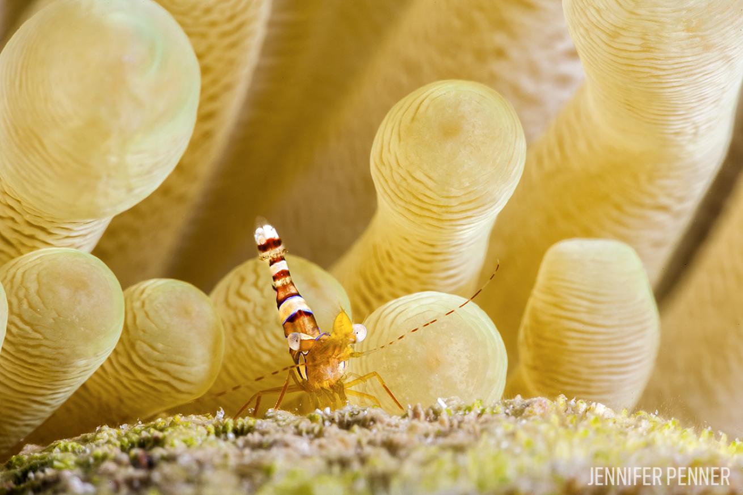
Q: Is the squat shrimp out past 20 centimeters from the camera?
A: no
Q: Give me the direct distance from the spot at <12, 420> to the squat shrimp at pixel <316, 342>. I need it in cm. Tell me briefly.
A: My estimate is 1.8 centimeters.
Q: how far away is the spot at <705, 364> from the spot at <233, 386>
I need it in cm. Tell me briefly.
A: About 3.3 centimeters apart.
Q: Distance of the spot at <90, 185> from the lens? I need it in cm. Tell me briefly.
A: The depth is 4.7 centimeters.
